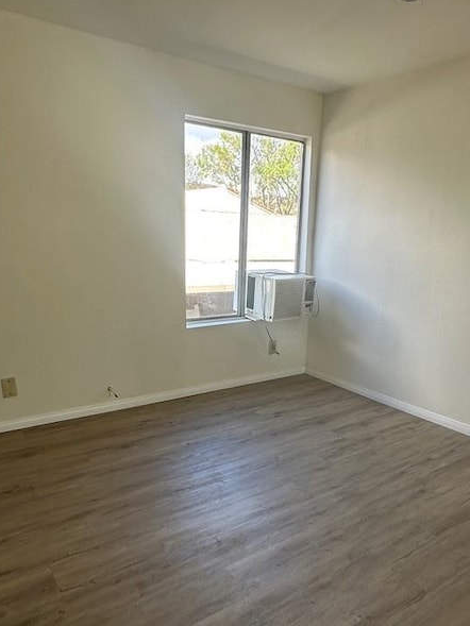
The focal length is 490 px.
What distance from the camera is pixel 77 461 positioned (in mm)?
2719

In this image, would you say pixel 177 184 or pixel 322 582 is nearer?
pixel 322 582

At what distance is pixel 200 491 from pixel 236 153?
8.44 ft

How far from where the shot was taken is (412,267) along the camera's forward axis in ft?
11.4

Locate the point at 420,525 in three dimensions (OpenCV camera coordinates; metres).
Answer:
(0.85, 0.98, 2.12)

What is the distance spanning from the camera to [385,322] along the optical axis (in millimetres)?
3710

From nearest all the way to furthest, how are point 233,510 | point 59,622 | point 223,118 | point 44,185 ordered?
point 59,622
point 233,510
point 44,185
point 223,118

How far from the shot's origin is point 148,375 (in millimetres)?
3606

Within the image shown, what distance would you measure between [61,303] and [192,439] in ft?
3.95

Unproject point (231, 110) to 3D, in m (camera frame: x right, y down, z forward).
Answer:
(-0.02, -1.46, 3.65)

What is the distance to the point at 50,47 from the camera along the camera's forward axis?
9.72ft

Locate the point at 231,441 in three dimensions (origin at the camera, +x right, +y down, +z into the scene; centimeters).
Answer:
(-2, 81, 301)

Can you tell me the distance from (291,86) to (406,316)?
1.99 m

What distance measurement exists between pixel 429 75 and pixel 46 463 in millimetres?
3385

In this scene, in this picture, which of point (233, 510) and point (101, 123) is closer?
point (233, 510)

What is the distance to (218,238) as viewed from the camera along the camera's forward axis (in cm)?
386

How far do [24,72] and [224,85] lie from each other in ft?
4.34

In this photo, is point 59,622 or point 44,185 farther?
point 44,185

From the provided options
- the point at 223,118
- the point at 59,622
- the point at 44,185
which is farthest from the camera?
the point at 223,118

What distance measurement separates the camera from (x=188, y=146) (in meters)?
3.63

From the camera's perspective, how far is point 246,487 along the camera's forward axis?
246cm

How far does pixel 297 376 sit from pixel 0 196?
8.83 feet

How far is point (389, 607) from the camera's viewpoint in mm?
1651
